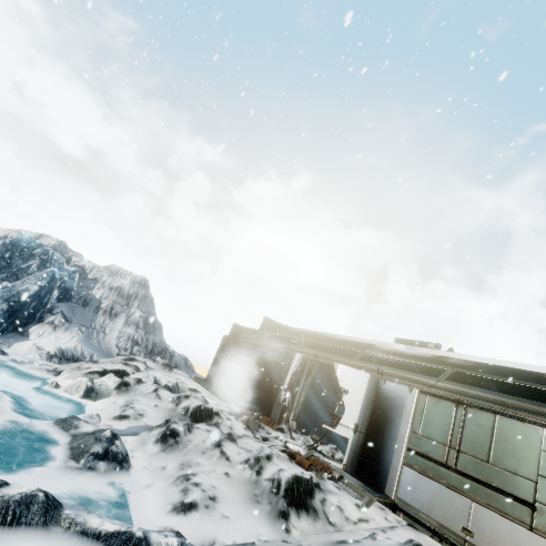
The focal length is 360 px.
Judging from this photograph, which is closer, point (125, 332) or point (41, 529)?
point (41, 529)

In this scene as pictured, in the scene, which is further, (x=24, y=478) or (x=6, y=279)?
(x=6, y=279)

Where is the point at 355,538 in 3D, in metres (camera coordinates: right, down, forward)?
(1.61, 5.07, 7.00)

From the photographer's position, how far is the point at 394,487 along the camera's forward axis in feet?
29.4

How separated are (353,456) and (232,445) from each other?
353cm

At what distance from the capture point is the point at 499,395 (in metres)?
8.18

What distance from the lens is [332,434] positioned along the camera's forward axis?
65.4ft

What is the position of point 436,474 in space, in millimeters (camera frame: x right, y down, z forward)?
(3733, 4555, 8074)

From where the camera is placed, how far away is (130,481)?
7.75 m

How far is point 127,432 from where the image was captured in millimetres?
10160

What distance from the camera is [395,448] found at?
9.36 m

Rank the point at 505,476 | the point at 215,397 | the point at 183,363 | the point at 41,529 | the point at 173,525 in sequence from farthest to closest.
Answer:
the point at 183,363 > the point at 215,397 > the point at 505,476 > the point at 173,525 > the point at 41,529

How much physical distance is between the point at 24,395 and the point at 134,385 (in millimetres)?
3200

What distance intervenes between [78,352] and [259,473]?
13013 millimetres

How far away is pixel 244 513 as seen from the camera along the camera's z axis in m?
6.98

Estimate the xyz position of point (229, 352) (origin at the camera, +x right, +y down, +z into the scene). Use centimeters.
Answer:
(-234, 440, 2021)

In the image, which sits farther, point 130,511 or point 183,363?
point 183,363

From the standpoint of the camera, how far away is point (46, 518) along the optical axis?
529 cm

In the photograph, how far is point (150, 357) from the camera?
21.8m

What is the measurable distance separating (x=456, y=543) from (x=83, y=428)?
861 cm

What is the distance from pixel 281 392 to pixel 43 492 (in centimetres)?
918

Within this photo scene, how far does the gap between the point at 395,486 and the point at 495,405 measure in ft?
10.5

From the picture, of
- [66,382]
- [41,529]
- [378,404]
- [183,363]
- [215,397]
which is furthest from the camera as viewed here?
[183,363]
